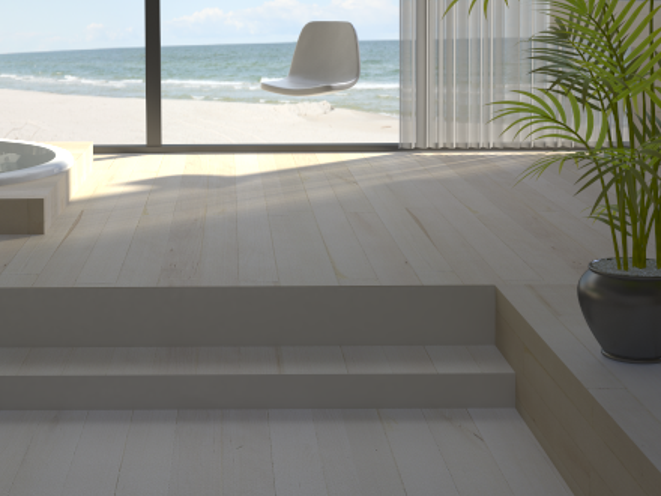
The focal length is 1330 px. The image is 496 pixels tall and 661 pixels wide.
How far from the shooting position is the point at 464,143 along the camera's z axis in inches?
263

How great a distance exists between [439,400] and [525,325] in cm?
32

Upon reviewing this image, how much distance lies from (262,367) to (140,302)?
1.37 ft

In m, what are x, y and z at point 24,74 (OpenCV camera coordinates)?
(-3.83, -2.15, 16.33)

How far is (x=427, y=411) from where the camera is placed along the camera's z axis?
3.60 metres

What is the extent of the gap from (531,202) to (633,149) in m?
2.35

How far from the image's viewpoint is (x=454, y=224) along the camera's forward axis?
4.78 meters

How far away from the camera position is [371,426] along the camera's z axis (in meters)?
3.48

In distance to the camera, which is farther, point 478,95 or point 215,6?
point 215,6

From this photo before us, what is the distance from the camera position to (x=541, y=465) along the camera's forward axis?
3232 mm

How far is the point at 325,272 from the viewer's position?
3.99 m

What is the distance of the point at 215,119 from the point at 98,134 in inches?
59.4

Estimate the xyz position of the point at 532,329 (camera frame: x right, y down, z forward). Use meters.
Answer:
(0.50, 0.20, 3.40)

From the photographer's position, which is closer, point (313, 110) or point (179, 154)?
point (179, 154)

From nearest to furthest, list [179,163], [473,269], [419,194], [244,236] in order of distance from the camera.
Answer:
1. [473,269]
2. [244,236]
3. [419,194]
4. [179,163]

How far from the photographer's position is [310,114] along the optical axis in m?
17.0

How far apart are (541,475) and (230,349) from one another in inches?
39.9

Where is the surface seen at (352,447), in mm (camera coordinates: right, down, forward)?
(49, 475, 3323)

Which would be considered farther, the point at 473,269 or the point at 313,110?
the point at 313,110

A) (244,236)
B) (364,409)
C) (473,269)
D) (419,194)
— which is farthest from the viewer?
(419,194)

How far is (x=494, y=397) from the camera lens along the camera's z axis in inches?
143

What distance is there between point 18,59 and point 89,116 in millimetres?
1151

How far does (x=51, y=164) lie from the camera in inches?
201
